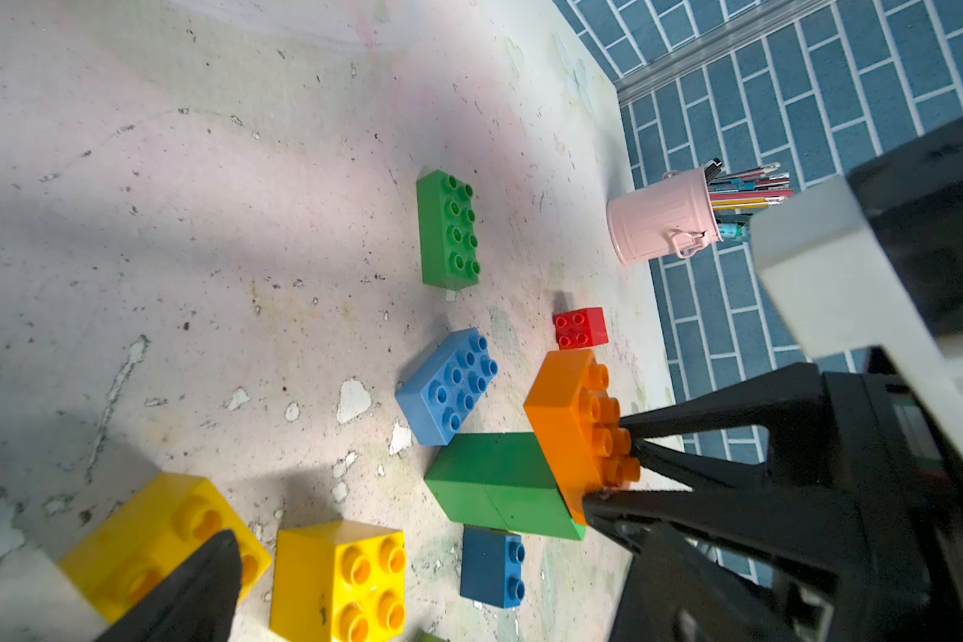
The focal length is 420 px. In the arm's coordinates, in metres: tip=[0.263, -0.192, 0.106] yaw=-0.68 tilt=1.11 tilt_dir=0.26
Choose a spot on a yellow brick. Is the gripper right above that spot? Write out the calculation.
Yellow brick: at (341, 562)
Spot straight below the gripper: (244, 504)
Gap right in the picture: about 0.016 m
Gap up in the picture: about -0.015 m
Picture right, in the arm's axes = (cos(yaw), sin(yaw)) = (cos(-0.68), sin(-0.68)) = (0.778, -0.629)
Picture up, in the arm's axes = (-sin(yaw), cos(yaw)) = (0.629, 0.778)
Move = gap right * picture right + gap up * picture up = 0.016 * (0.778, -0.629) + (-0.015) * (0.629, 0.778) = (0.003, -0.022) m
Target = tip + move = (0.263, -0.192) + (0.003, -0.022) = (0.266, -0.214) m
Distance to move = sqrt(0.003^2 + (-0.022)^2) = 0.022 m
Lined up (within 0.02 m)? 0.022 >= 0.02, so no
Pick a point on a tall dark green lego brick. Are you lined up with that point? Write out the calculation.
Tall dark green lego brick: at (445, 195)
Spot straight below the gripper: (244, 504)
Gap right in the picture: about 0.088 m
Gap up in the picture: about 0.154 m
Picture right, in the arm's axes = (cos(yaw), sin(yaw)) = (cos(-0.68), sin(-0.68)) = (0.778, -0.629)
Picture up, in the arm's axes = (-sin(yaw), cos(yaw)) = (0.629, 0.778)
Move = gap right * picture right + gap up * picture up = 0.088 * (0.778, -0.629) + 0.154 * (0.629, 0.778) = (0.165, 0.064) m
Target = tip + move = (0.263, -0.192) + (0.165, 0.064) = (0.428, -0.128) m
Distance to move = sqrt(0.165^2 + 0.064^2) = 0.177 m
Lined up (within 0.02 m)? 0.177 >= 0.02, so no
